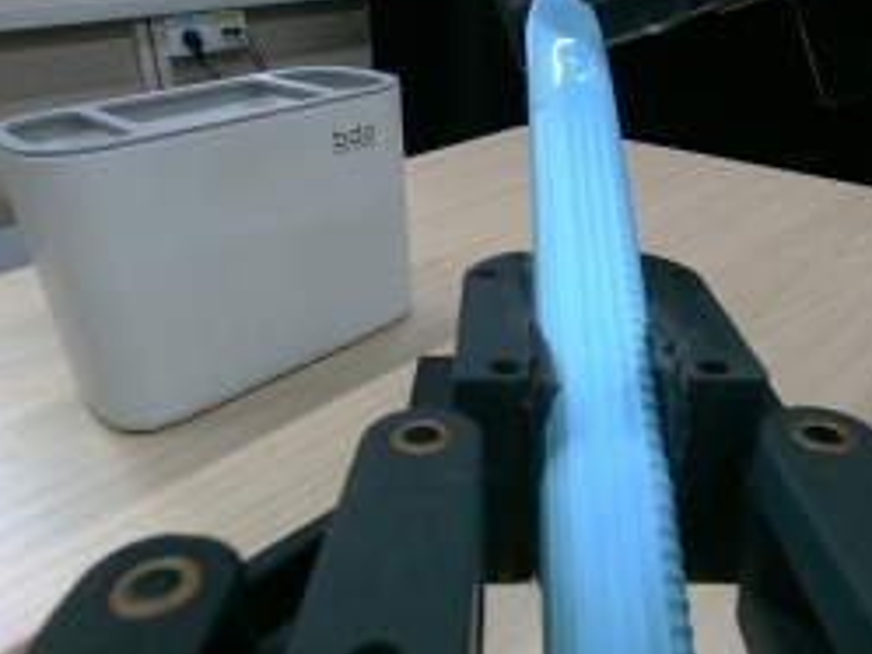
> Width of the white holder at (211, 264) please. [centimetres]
13.8 centimetres.
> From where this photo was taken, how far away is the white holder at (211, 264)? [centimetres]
27.8 centimetres.
